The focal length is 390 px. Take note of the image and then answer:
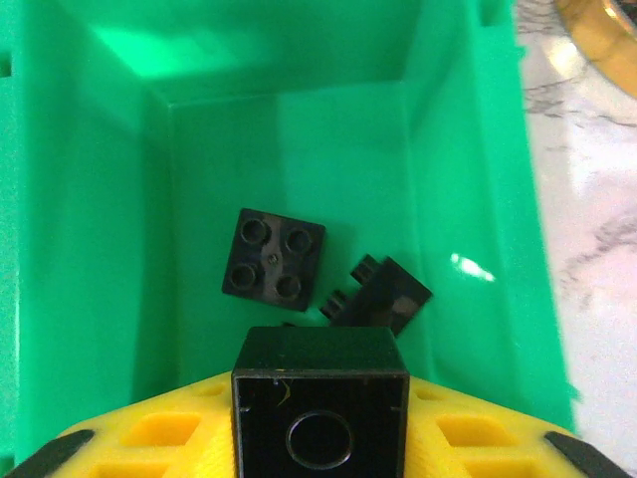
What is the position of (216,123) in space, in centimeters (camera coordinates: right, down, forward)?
(-4.2, -4.9, 16.3)

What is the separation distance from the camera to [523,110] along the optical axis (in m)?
0.08

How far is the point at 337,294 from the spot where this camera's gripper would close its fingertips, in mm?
53

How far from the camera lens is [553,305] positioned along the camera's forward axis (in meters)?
0.08

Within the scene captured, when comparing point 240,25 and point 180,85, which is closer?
point 240,25

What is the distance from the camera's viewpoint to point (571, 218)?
0.15 m

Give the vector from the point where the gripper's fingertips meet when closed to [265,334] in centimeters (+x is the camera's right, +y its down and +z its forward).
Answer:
(-1.2, -1.7, -1.0)

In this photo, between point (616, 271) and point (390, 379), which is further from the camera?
point (616, 271)

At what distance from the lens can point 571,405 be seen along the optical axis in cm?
7.6

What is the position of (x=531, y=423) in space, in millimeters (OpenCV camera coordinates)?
(37, 31, 66)

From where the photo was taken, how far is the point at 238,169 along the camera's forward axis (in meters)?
0.16

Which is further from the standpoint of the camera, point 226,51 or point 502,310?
point 226,51

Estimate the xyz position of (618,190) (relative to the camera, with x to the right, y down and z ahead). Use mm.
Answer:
(119, -20, 153)

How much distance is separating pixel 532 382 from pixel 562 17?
0.16m

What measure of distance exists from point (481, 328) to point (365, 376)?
0.131 ft

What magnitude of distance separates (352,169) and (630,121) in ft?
0.37

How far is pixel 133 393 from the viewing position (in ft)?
0.40

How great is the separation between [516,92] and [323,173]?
0.09 meters

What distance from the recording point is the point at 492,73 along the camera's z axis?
0.269 ft

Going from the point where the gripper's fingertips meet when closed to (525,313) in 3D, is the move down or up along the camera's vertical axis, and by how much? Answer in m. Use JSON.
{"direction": "up", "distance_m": 0.022}

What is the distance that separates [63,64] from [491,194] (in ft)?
0.36

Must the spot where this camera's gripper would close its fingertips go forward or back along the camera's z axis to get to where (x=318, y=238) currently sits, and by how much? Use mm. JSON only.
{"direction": "forward", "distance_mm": 45}

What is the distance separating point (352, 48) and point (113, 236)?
3.85 inches

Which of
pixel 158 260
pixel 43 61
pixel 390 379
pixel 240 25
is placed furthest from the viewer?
pixel 158 260

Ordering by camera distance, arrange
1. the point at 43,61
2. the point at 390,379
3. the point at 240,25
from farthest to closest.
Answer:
1. the point at 240,25
2. the point at 43,61
3. the point at 390,379

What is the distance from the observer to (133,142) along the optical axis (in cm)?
13.1

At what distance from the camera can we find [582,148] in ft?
0.51
